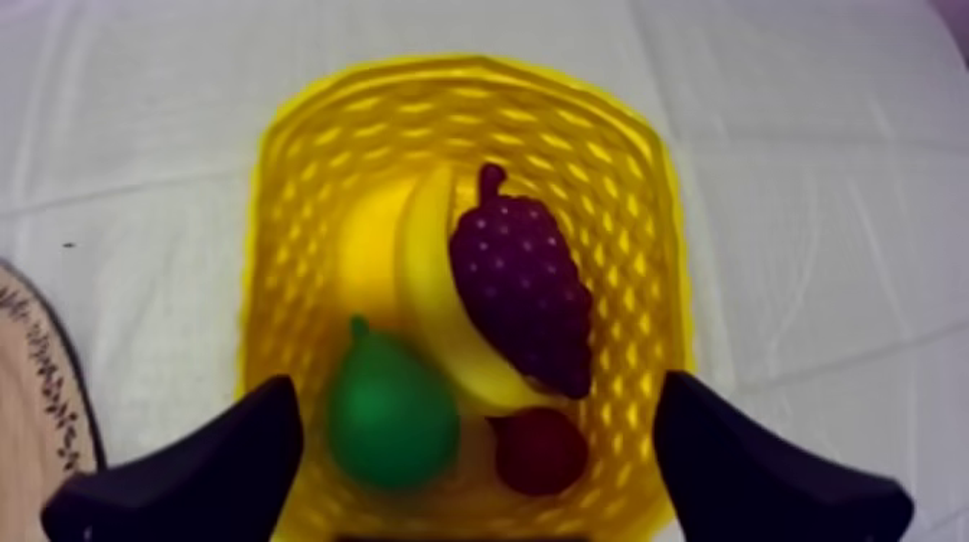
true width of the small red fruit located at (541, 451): 4.6 centimeters.
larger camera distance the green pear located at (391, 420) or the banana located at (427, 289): The banana.
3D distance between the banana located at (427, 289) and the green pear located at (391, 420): 7.1 centimeters.
